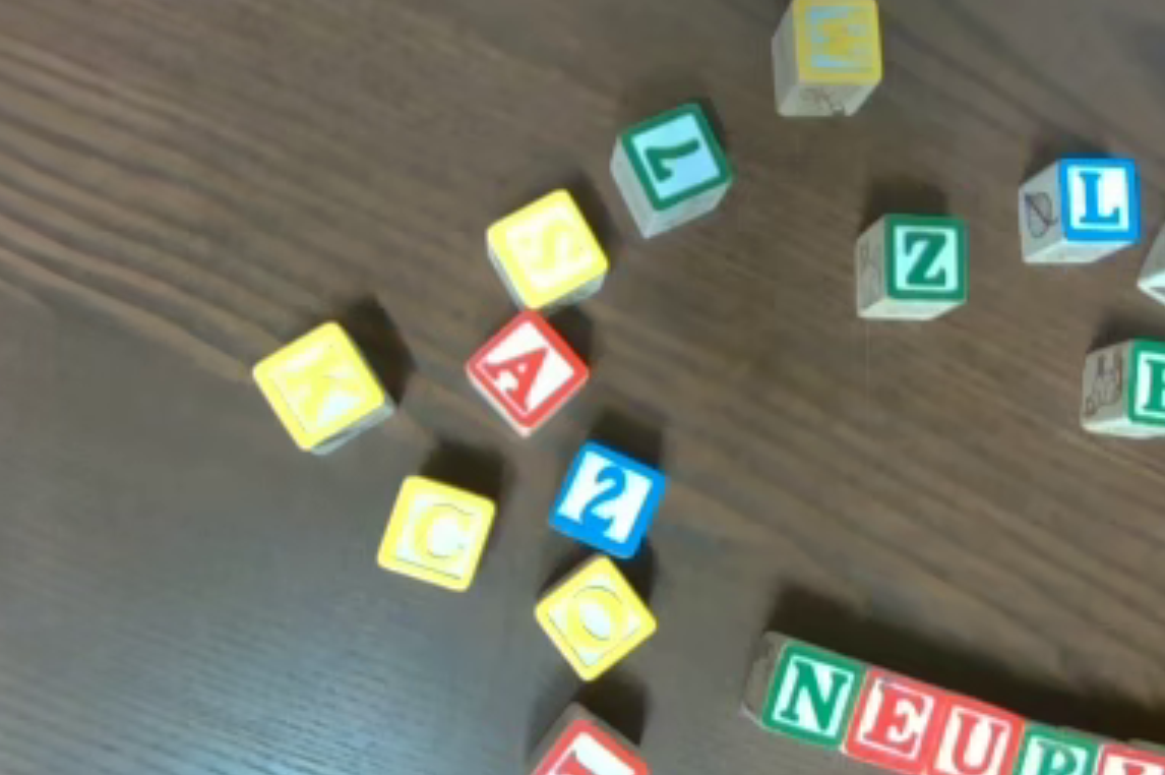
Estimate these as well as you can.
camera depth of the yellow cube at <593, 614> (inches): 12.6
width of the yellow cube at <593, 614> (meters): 0.029
